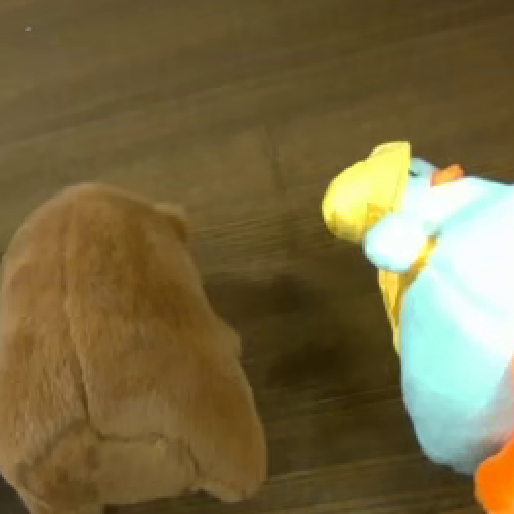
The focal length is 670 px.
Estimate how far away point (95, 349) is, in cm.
17.8
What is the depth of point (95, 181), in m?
0.348
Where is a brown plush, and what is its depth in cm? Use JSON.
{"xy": [123, 416], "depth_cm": 17.7}
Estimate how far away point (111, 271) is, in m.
0.189
